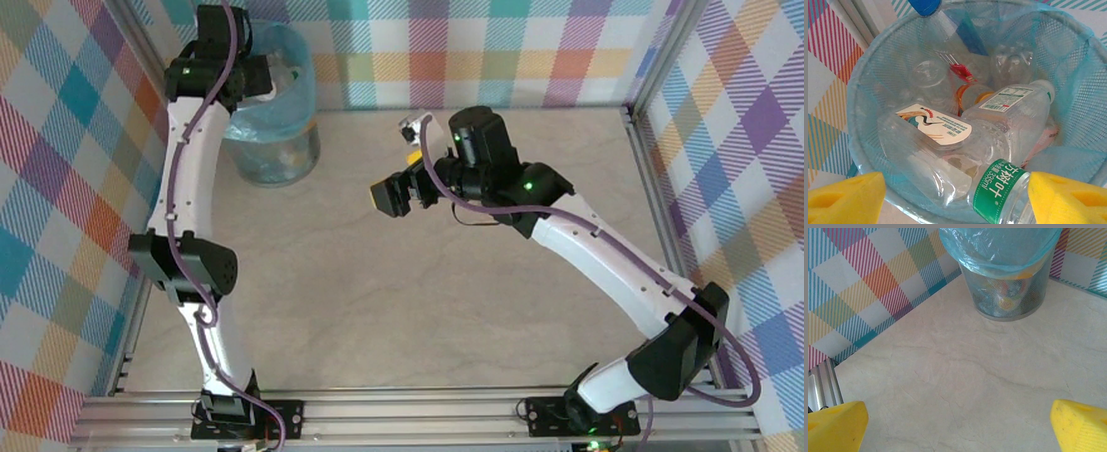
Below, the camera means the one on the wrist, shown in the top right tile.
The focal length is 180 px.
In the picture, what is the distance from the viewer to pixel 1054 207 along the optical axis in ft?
0.229

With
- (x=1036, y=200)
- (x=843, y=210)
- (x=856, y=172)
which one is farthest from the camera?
(x=856, y=172)

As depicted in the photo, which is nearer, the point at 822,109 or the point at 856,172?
the point at 822,109

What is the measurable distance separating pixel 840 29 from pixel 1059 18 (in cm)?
36.8

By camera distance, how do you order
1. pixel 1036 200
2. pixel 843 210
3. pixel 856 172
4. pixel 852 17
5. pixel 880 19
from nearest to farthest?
pixel 843 210 → pixel 1036 200 → pixel 852 17 → pixel 880 19 → pixel 856 172

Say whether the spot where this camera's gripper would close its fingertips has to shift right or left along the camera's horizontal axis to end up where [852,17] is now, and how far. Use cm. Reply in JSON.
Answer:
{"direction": "left", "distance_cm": 19.6}

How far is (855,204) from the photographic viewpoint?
67 mm

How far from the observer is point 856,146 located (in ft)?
0.575

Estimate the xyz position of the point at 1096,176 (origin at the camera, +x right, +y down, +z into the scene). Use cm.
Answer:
(11.5, 5.2, 14.8)

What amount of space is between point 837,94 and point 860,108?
0.750 ft

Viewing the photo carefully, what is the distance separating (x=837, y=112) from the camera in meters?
0.380

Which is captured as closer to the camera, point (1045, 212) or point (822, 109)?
point (1045, 212)

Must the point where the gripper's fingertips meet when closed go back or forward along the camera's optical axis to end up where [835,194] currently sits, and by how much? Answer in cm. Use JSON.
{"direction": "back", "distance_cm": 2.4}

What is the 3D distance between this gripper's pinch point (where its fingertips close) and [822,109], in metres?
0.359

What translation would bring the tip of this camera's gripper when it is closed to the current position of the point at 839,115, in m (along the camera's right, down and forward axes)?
(-0.247, -0.029, 0.296)

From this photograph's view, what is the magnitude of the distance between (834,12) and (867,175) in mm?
366

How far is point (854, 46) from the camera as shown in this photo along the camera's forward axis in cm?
38.8

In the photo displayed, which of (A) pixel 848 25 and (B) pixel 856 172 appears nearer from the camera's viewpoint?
(A) pixel 848 25

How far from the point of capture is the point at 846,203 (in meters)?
0.063

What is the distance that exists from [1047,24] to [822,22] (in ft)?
1.157

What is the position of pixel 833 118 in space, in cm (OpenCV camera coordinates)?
(-25.0, 1.3, 37.5)

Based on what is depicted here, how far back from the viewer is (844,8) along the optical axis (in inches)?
12.95

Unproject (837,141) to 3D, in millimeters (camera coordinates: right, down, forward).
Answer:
(-256, 64, 399)

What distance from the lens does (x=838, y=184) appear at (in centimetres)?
7.6

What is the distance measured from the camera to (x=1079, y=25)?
193 millimetres
